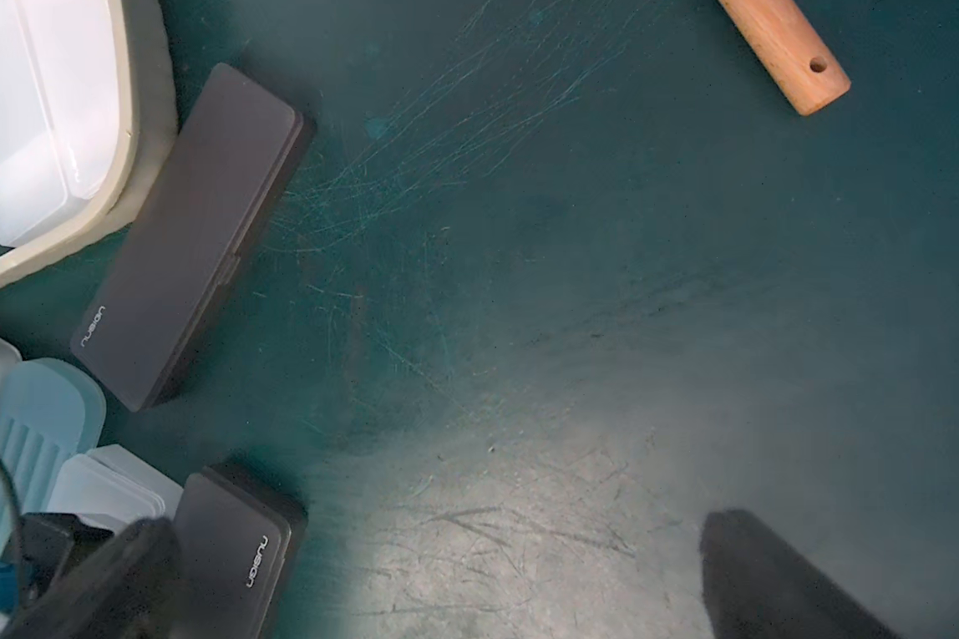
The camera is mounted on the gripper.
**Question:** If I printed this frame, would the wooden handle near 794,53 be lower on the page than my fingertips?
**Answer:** no

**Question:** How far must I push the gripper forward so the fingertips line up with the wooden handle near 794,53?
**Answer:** 0.204 m

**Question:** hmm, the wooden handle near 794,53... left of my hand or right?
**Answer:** right

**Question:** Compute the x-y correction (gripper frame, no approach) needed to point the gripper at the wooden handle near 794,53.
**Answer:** 0.165 m to the right, 0.046 m up

